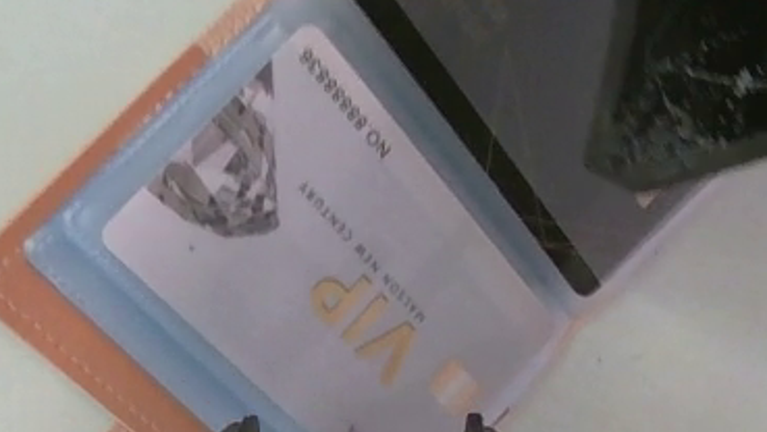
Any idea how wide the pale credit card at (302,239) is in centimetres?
5.4 centimeters wide.

